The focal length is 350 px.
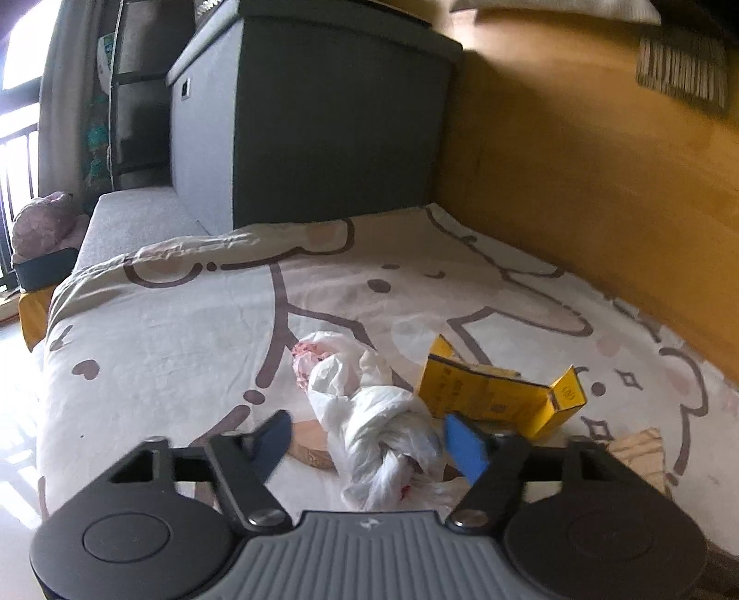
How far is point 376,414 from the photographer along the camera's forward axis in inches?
5.51

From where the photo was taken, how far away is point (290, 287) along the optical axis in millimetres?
340

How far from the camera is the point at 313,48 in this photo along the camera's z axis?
0.305m

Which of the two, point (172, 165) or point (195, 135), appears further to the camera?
point (172, 165)

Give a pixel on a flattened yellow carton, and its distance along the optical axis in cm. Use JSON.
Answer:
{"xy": [499, 392], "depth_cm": 18.5}

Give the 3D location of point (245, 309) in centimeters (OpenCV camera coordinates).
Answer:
(-11.1, -2.6, 29.9)

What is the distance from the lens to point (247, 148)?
345 mm

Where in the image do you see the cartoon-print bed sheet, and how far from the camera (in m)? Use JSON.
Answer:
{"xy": [185, 323], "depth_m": 0.269}

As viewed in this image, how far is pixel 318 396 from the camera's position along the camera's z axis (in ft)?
0.493

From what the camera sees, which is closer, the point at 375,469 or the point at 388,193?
the point at 375,469

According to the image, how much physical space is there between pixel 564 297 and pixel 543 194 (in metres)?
0.162

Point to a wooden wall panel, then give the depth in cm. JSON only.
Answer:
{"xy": [577, 162], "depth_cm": 36.7}

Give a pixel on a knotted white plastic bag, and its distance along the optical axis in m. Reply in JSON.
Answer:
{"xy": [378, 429], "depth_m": 0.141}

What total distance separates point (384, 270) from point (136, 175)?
0.949m

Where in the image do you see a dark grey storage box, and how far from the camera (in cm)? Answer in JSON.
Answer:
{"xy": [315, 116], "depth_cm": 36.7}

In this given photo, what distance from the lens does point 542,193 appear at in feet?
1.404

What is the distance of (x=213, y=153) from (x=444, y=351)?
420mm

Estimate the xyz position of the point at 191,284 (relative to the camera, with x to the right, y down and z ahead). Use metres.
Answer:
(-0.184, -0.055, 0.323)

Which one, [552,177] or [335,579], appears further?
[552,177]

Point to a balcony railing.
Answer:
(14, 184)

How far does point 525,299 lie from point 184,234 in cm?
50.7

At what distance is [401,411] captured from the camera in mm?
147

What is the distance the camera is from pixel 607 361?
295 millimetres
